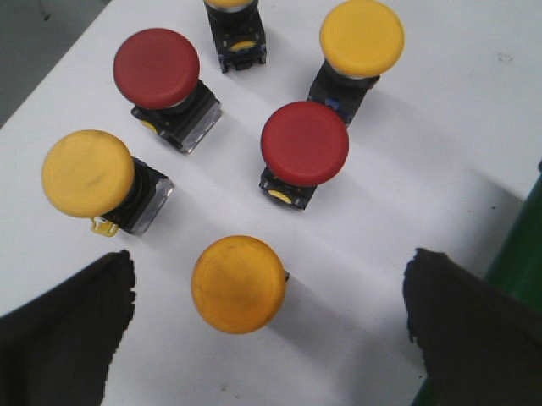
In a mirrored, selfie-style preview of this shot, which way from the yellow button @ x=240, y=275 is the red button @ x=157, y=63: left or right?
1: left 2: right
2

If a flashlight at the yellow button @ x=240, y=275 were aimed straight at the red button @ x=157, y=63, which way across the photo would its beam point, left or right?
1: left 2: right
1

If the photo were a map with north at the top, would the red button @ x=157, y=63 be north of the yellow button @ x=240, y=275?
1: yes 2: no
1

